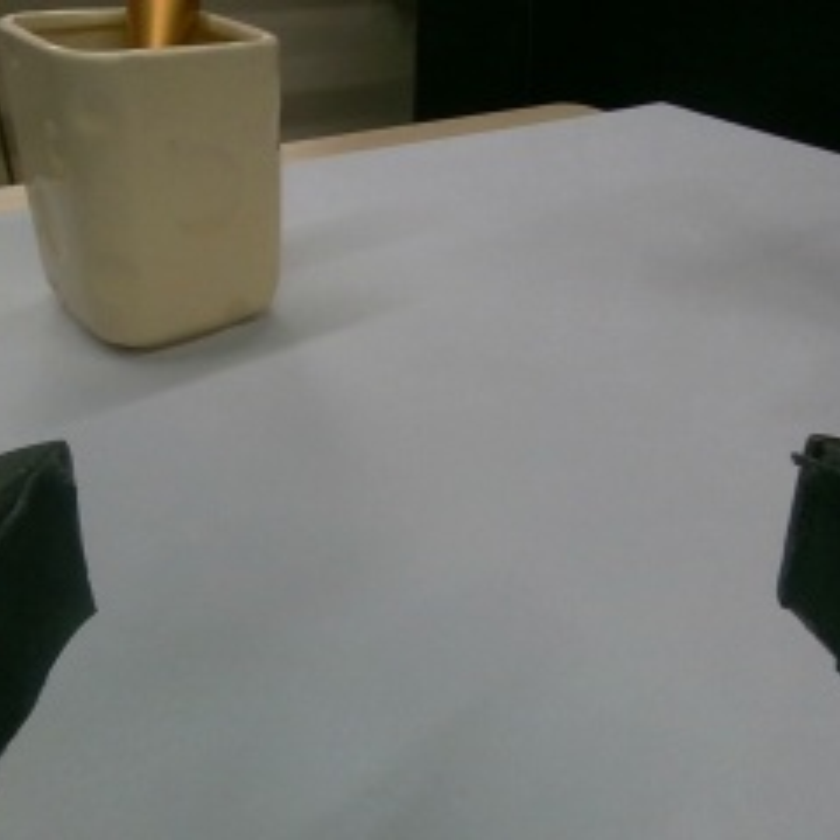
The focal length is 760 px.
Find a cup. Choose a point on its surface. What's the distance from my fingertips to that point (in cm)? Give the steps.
Where the fingertips would meet: pixel (422, 469), depth ≈ 11.4 cm
Cup: pixel (141, 124), depth ≈ 24.5 cm
Forward = object depth - fingertip depth = 24.5 - 11.4 = 13.1 cm
Right of the fingertips ≈ -8.0 cm
Down from the fingertips ≈ -10.3 cm
Straight-line distance = √(forward² + right² + down²) = √(13.1² + (-8.0)² + (-10.3)²) = 18.5 cm
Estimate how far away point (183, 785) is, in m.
0.161
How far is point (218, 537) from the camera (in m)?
0.221
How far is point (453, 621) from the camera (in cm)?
20.1
